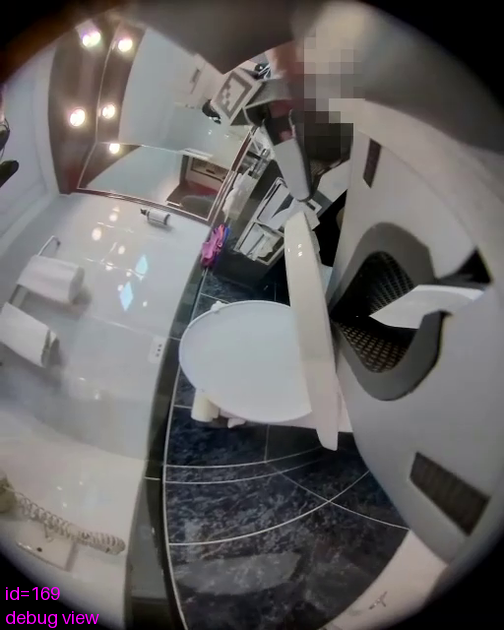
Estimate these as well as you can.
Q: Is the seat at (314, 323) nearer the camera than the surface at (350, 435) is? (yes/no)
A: Yes.
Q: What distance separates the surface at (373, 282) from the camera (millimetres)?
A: 67 mm.
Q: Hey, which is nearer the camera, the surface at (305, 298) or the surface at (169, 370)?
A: The surface at (305, 298).
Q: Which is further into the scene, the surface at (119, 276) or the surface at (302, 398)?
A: The surface at (119, 276).
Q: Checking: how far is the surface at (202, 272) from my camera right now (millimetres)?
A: 681 mm.
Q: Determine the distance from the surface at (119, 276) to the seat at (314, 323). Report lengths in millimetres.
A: 736 mm.
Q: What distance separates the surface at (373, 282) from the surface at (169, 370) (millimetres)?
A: 583 mm.
